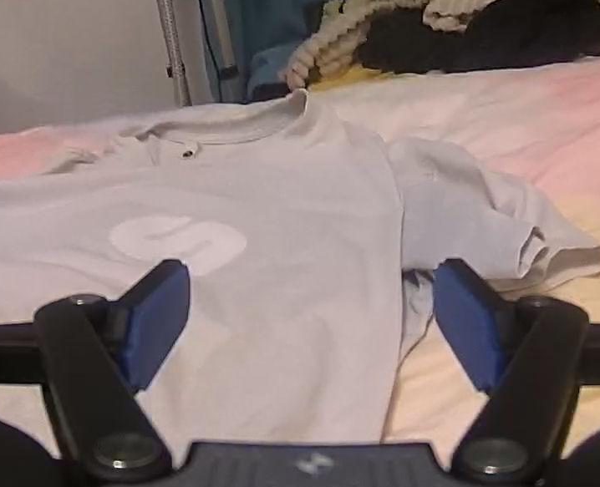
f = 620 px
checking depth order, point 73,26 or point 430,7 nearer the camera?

point 430,7

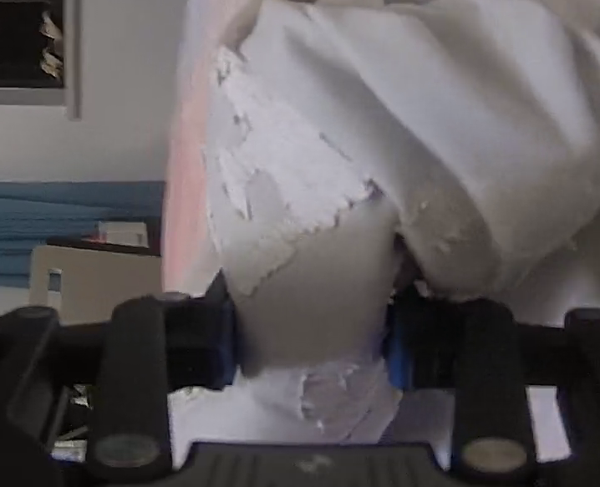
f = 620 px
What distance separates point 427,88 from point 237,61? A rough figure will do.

roughly 36 millimetres

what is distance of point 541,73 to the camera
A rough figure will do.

roughly 94 millimetres

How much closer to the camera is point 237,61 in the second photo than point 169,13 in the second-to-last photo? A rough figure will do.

1170 millimetres

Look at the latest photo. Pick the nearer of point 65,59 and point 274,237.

point 274,237

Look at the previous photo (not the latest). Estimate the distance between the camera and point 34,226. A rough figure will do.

roughly 491 millimetres

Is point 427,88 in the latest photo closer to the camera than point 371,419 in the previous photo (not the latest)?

yes

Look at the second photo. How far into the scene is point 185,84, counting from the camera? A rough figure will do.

roughly 631 millimetres

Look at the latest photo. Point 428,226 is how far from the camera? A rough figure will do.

roughly 98 millimetres

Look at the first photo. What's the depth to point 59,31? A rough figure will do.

roughly 1709 millimetres

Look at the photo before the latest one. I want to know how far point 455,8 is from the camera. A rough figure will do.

roughly 1164 millimetres

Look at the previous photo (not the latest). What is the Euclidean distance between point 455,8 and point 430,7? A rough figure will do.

roughly 58 millimetres

